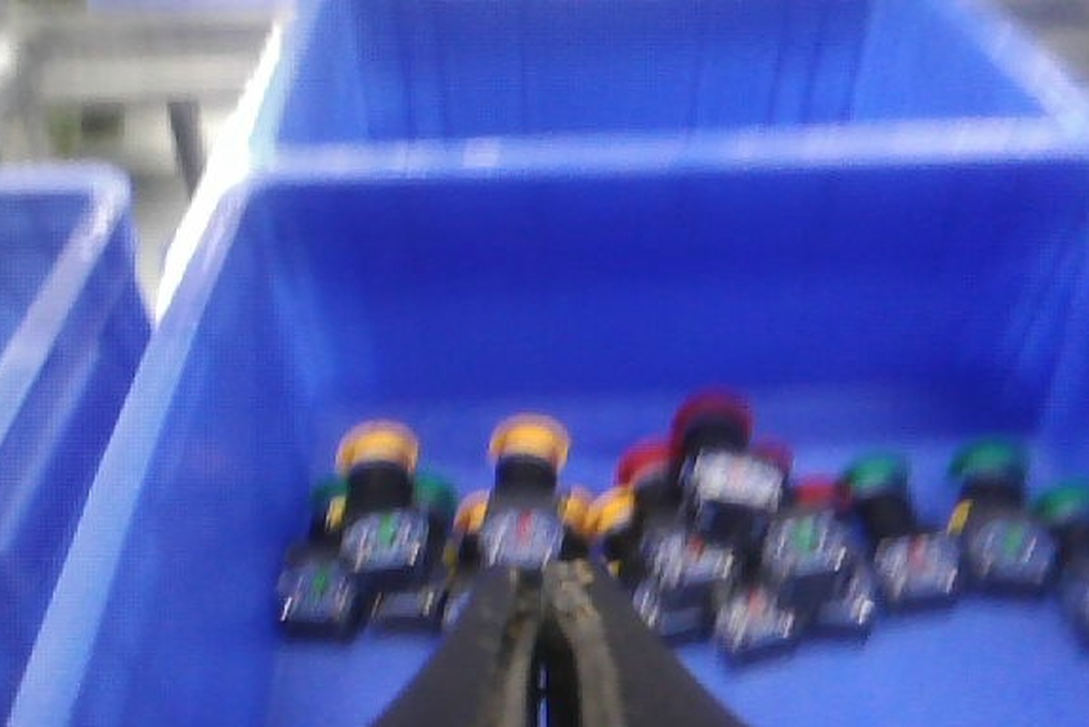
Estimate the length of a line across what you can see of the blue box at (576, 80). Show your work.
Actual size ≈ 42.9 cm
Opposite edges: (274, 80), (1067, 80)
Apparent size = 1067 - 274 = 793 px
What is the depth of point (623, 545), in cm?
43.7
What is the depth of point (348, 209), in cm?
44.3
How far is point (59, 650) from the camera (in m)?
0.248
